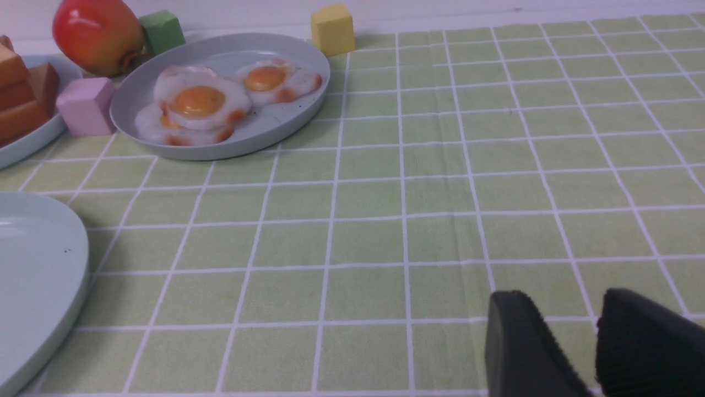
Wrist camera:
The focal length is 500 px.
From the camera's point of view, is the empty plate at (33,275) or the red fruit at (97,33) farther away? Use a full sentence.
Of the red fruit at (97,33) and the empty plate at (33,275), the one sitting further away is the red fruit.
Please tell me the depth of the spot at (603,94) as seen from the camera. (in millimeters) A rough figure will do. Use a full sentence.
The range from the camera to the spot at (603,94) is 412 mm.
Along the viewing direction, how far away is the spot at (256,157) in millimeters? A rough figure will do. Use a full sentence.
The spot at (256,157) appears at a camera distance of 386 mm.
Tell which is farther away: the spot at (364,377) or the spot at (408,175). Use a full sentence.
Between the spot at (364,377) and the spot at (408,175), the more distant from the lens is the spot at (408,175).
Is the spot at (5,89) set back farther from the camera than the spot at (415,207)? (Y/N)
Y.
